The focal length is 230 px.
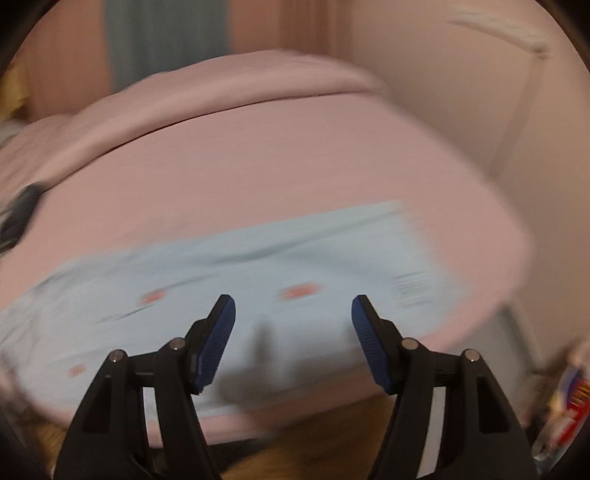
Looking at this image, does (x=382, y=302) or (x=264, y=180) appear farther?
(x=264, y=180)

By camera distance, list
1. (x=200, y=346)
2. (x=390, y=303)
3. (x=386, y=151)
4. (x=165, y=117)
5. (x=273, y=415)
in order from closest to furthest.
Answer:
(x=200, y=346) → (x=273, y=415) → (x=390, y=303) → (x=386, y=151) → (x=165, y=117)

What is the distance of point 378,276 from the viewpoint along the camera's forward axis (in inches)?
8.24

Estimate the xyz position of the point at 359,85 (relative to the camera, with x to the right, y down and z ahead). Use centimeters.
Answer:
(21.6, -53.3, 60.8)

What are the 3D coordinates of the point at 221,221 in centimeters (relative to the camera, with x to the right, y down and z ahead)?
(-8.9, -2.6, 26.0)

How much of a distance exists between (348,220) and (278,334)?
5.93 inches

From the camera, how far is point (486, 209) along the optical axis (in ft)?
0.91

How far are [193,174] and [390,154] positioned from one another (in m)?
0.34

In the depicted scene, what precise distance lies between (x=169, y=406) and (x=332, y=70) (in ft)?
2.76

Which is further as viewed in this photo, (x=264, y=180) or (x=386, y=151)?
(x=386, y=151)

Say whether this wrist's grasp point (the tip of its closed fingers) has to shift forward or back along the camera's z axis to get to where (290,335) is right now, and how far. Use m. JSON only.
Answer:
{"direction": "forward", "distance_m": 0.047}

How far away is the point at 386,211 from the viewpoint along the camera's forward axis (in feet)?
0.88

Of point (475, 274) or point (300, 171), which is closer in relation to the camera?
point (475, 274)

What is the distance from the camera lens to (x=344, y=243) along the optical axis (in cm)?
23.6

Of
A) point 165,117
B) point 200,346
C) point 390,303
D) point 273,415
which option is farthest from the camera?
point 165,117

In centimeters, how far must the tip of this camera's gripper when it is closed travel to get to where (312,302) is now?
6.9

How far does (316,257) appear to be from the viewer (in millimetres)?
225

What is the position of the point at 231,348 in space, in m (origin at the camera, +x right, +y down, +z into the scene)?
(-0.054, 0.088, 0.168)

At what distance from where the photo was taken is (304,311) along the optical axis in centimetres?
19.0

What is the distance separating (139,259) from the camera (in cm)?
22.4

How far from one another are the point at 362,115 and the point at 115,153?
692 millimetres

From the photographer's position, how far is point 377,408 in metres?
0.13

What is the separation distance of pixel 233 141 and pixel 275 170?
147mm

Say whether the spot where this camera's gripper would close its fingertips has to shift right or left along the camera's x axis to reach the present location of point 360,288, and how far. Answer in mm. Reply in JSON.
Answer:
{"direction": "right", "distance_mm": 60}

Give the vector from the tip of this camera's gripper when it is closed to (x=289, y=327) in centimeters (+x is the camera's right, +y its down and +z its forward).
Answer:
(-0.7, 3.5, 5.1)

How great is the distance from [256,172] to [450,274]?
0.29 meters

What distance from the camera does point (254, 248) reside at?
0.23m
